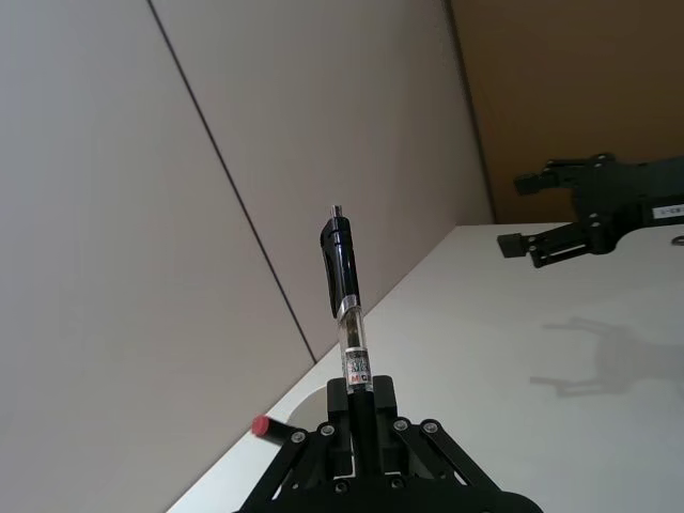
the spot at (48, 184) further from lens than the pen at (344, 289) yes
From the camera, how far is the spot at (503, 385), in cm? 44.6 cm
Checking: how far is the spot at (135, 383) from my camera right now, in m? 0.423 m
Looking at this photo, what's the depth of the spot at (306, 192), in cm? 57.6 cm
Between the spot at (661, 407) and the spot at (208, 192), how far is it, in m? 0.488 m
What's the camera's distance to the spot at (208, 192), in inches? 18.8 in
